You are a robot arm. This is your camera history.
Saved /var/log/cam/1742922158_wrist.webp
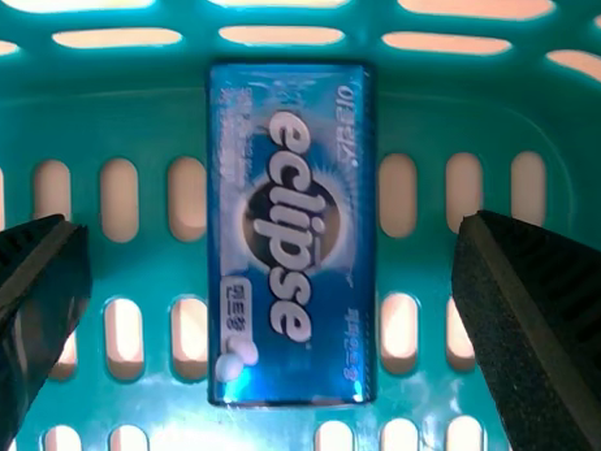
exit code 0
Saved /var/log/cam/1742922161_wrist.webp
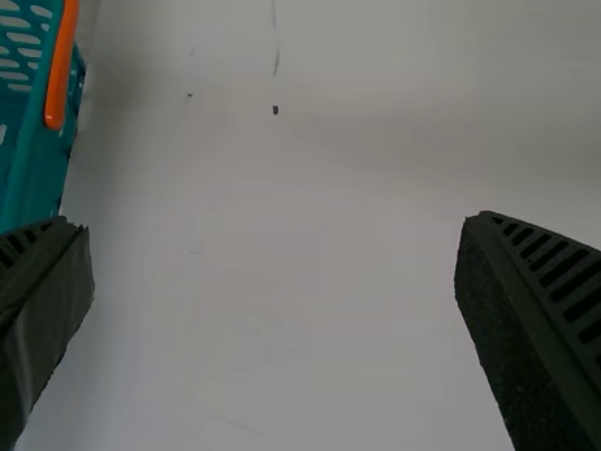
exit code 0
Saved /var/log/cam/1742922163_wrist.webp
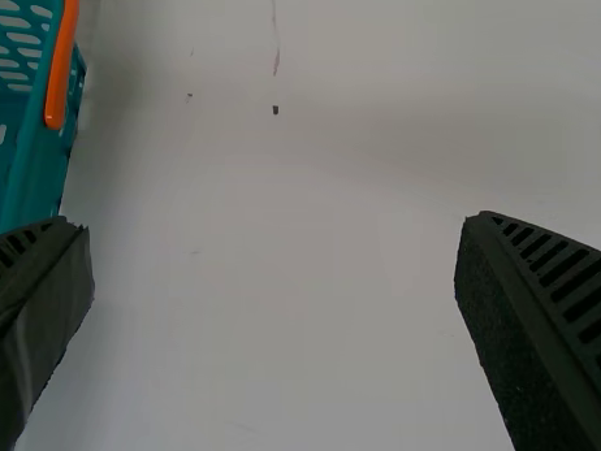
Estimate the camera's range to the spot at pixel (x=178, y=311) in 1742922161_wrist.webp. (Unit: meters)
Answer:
0.309 m
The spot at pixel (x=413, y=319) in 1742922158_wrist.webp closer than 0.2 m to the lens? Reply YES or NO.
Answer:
YES
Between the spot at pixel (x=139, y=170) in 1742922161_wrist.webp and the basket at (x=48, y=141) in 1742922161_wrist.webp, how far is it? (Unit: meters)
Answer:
0.060 m
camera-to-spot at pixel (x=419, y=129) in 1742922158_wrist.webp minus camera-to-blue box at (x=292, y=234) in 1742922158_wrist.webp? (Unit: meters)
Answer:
0.020 m
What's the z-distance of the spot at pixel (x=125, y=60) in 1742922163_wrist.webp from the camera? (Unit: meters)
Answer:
0.339 m
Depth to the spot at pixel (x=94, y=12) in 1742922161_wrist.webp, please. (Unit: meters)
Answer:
0.354 m
